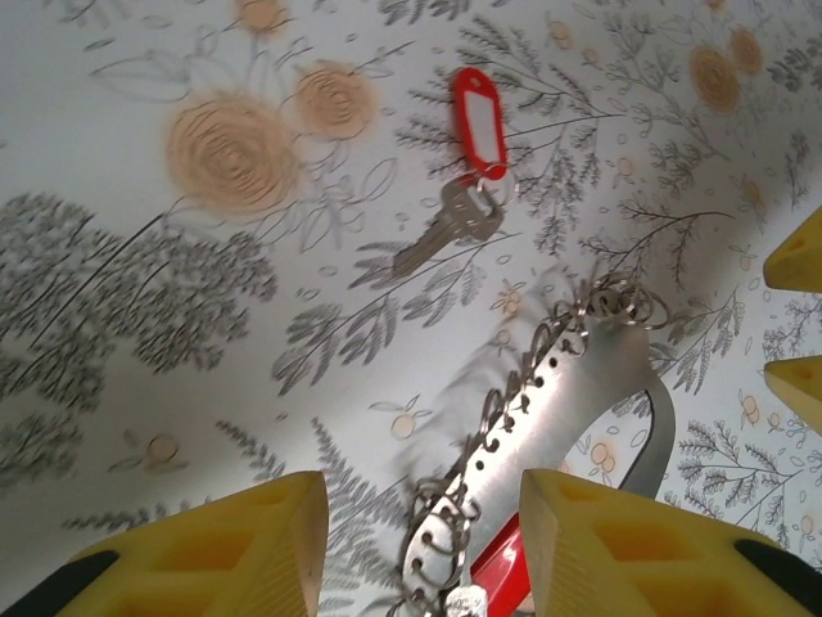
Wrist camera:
(1) Does the hand's line of travel pass the loose key at a distance of 4 cm or less? (yes/no)
Solution: yes
(2) Left or right: where is the red tag relative to the jaws?
Solution: right
(3) up or down, tool frame, gripper line to the red tag, how far
Measure in centimeters.
Solution: up 5.2 cm
(4) What's the approach-axis offset to the red tag from the fingertips, in centimeters?
Solution: 14.1 cm
(5) In the direction the fingers point, how far is the loose key ahead of the jaws, in centimeters?
Solution: 11.2 cm
